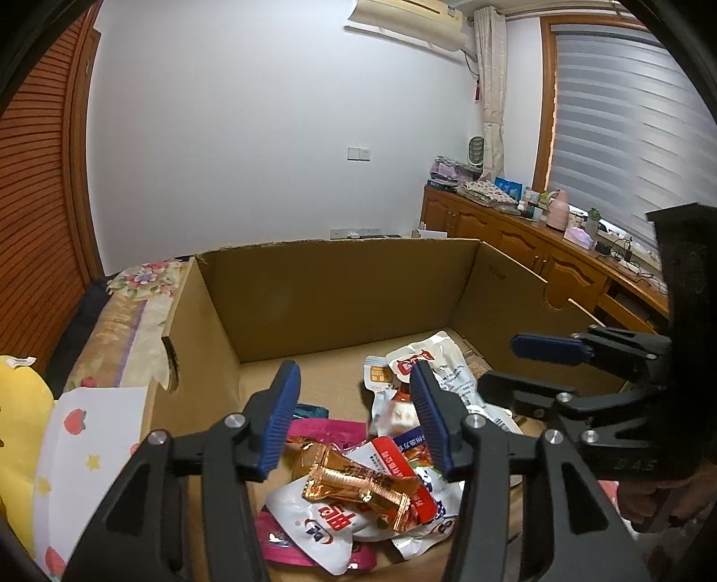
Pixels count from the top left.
Is the open cardboard box at pixel (341, 296) less than 7.1 inches out from the lens? (yes/no) -> No.
Does the floral bedcover at pixel (135, 323) fall at a range of less than 40 inches from the camera? (yes/no) -> Yes.
Checking: how far is the copper-foil packet at pixel (359, 486) from my camera right now in inches? Roughly is fine. -> ~5 inches.
What is the true 3D distance from the open cardboard box at pixel (341, 296) to the floral bedcover at pixel (135, 323) in inches? Roughly is fine. -> ~28 inches.
Which is further into the scene, the surface at (451, 227) or the surface at (495, 293)? -> The surface at (451, 227).
What is the distance between the camera and the surface at (583, 389) in inches? Roughly is fine. -> ~7 inches.
Of the surface at (395, 474) and the surface at (348, 331), which sits deeper in the scene? -> The surface at (348, 331).
